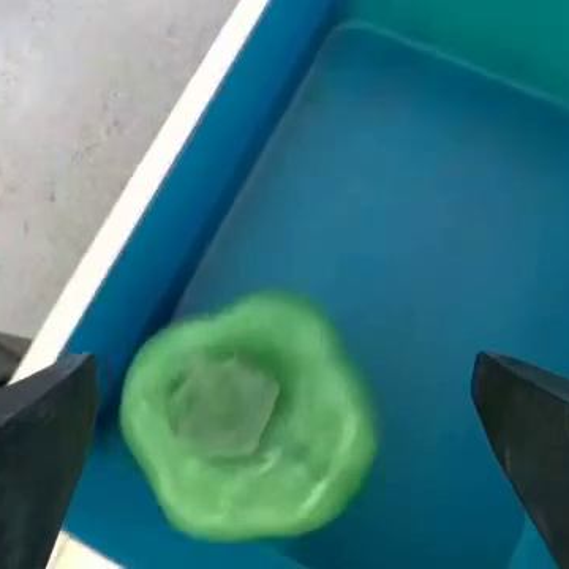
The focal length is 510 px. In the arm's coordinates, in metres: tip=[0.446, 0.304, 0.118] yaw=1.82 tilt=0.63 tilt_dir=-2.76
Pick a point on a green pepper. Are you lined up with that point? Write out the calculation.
Green pepper: at (247, 414)
Spot straight below the gripper: (287, 391)
Offset right in the picture ≈ -0.011 m
Offset up in the picture ≈ -0.007 m
Picture right, in the arm's axes = (cos(yaw), sin(yaw)) = (cos(1.82), sin(1.82)) = (-0.247, 0.969)
Picture up, in the arm's axes = (-sin(yaw), cos(yaw)) = (-0.969, -0.247)
Move = offset right × picture right + offset up × picture up = -0.011 × (-0.247, 0.969) + (-0.007) × (-0.969, -0.247) = (0.009, -0.009) m
Goal = tip + move = (0.446, 0.304) + (0.009, -0.009) = (0.455, 0.295) m
Length of the move = √(0.009² + (-0.009)²) = 0.013 m
Lined up (within 0.02 m)? 0.013 < 0.02, so yes
